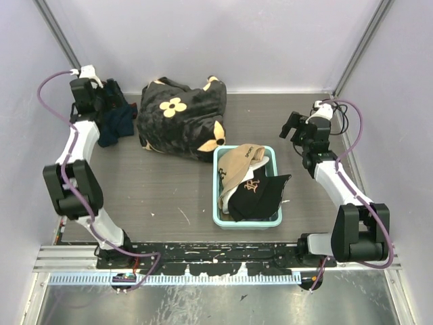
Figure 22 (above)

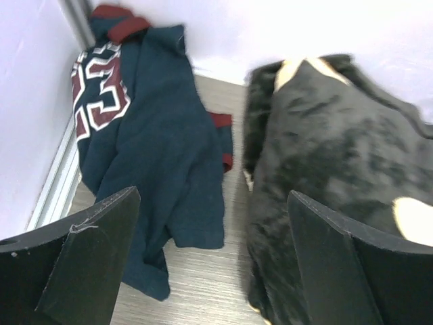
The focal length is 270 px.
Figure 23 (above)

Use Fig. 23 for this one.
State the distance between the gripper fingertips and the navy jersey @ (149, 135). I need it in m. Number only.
0.192

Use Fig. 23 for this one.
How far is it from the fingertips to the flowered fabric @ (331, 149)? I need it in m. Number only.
0.179

